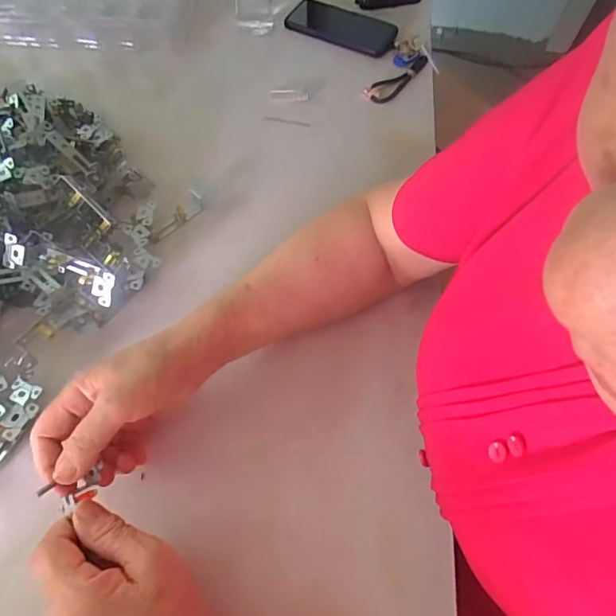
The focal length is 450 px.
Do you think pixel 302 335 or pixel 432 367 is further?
pixel 302 335

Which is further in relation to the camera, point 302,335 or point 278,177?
point 278,177

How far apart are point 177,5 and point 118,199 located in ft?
1.120

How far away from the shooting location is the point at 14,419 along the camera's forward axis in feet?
1.245

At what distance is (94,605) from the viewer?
10.28 inches

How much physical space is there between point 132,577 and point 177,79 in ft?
2.004

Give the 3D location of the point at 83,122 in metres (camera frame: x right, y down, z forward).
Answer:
(-0.282, -0.233, 0.571)

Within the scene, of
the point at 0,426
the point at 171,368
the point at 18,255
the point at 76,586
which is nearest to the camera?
the point at 76,586

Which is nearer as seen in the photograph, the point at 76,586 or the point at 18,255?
the point at 76,586

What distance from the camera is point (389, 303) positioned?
472 mm

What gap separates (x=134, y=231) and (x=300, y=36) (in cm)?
45.8

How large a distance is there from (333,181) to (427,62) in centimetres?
27.5

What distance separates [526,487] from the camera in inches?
9.82

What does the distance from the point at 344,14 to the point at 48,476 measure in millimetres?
776

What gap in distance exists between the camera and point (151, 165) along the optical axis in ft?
1.777

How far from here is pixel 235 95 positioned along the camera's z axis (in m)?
0.624

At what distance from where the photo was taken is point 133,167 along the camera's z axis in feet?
1.729

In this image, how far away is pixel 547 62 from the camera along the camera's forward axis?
6.412 ft

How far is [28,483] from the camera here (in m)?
0.372

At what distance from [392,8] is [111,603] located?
0.867 metres

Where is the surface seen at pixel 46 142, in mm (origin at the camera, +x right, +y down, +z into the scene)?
(-280, -178, 486)

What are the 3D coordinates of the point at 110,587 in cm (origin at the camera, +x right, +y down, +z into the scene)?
(-11.9, 16.8, 27.3)

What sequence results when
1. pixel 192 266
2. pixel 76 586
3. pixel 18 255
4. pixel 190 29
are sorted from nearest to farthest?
pixel 76 586
pixel 18 255
pixel 192 266
pixel 190 29
